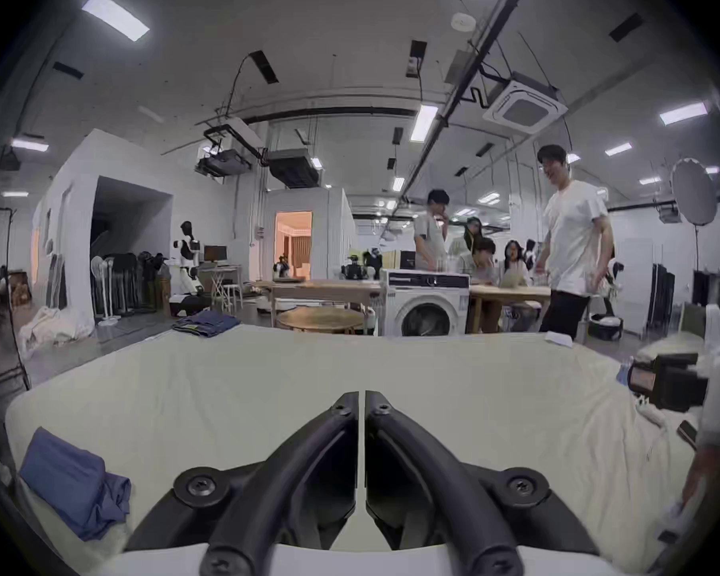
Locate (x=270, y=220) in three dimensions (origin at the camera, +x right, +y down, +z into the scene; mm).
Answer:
(-2616, -2004, 6173)

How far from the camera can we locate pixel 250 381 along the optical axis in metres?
0.510

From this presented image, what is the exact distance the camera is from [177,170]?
11.093ft

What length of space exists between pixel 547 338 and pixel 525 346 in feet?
0.718

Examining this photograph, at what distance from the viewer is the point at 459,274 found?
1.460 metres

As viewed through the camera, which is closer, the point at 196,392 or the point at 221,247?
the point at 196,392

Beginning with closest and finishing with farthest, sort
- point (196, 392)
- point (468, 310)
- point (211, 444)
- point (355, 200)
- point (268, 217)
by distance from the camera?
1. point (211, 444)
2. point (196, 392)
3. point (468, 310)
4. point (268, 217)
5. point (355, 200)

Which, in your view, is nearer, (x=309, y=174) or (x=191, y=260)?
(x=191, y=260)

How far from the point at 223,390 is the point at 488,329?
2.379m

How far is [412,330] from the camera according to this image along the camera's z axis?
1.541 metres

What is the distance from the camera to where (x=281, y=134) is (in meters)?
5.782

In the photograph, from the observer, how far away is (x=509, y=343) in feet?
2.788

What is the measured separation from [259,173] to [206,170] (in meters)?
1.531

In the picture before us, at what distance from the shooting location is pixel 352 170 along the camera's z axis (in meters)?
8.313

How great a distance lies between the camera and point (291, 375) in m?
0.578

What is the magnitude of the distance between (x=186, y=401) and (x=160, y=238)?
5099mm

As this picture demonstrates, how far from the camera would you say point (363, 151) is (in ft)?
23.984

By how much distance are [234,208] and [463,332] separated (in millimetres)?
6274

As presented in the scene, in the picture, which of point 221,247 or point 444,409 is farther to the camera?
point 221,247

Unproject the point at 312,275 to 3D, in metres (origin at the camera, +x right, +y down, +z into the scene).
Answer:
(-1.343, -0.353, 6.340)

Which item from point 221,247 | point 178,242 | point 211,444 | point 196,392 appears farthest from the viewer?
point 221,247

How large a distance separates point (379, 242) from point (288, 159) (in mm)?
4924

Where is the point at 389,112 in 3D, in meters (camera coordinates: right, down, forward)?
(0.530, -3.127, 3.254)
